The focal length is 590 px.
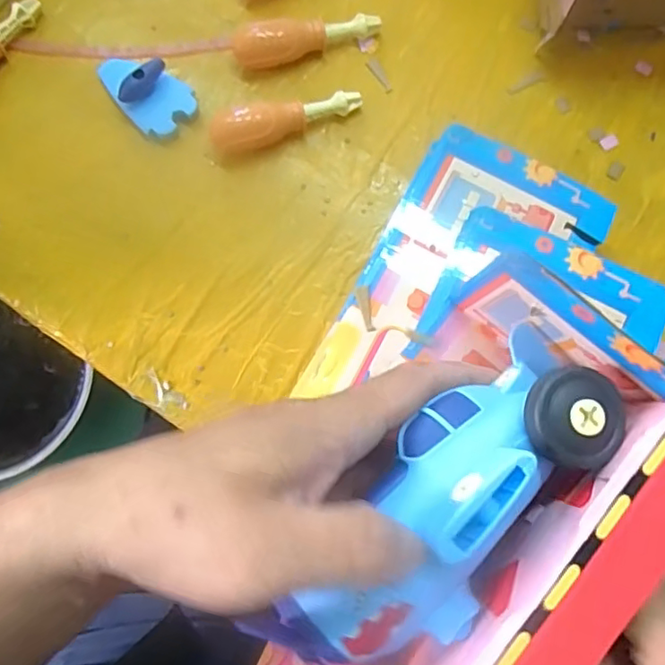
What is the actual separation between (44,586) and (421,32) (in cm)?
37.5

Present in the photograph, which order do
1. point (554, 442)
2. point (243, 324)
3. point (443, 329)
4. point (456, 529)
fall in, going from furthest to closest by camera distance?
point (243, 324) → point (443, 329) → point (554, 442) → point (456, 529)

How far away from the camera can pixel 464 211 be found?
331 millimetres

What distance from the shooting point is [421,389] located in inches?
8.98

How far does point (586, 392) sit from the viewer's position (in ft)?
0.700

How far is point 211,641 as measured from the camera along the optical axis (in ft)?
1.053

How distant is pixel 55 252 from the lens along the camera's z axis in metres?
0.361

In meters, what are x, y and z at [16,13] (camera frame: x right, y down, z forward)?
(-0.203, -0.204, 0.372)

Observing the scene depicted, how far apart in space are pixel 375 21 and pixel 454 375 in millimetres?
259

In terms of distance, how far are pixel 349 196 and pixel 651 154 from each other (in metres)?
0.196

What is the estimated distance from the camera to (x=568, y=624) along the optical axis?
0.625ft

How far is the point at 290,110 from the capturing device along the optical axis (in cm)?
35.5

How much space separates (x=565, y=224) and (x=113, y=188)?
0.275 m

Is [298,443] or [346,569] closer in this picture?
[346,569]

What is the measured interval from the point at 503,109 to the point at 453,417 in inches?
9.57

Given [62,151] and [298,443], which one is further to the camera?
[62,151]

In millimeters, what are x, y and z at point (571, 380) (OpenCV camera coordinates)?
(87, 17, 215)

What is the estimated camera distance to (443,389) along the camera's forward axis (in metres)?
0.233

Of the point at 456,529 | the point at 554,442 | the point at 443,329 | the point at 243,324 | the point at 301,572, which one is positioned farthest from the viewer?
the point at 243,324

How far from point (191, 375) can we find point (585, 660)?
0.794 ft

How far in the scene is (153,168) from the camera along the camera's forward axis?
37.0 centimetres

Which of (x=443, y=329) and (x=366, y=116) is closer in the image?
(x=443, y=329)

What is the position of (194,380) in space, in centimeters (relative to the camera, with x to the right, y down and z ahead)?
(-8.2, 2.8, 34.8)
